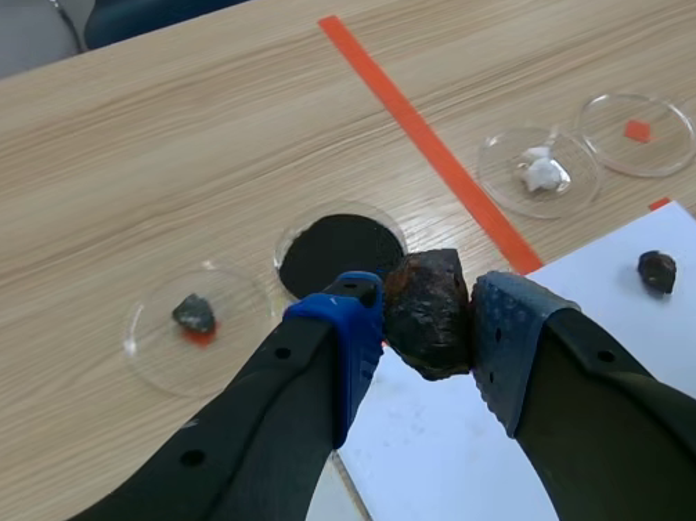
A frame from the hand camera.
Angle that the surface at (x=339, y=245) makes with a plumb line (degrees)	89
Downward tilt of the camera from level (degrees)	55
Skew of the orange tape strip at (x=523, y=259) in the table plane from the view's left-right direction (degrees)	63
